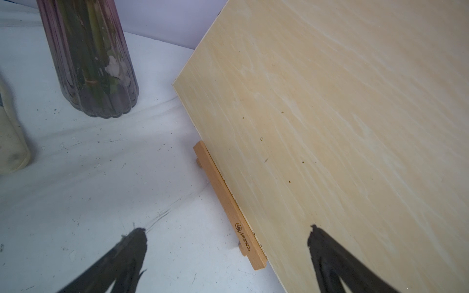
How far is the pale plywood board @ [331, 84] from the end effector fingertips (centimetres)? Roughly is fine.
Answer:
Roughly 16 centimeters
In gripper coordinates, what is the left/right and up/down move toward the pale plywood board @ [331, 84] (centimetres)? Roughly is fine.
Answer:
10 centimeters right and 6 centimeters up
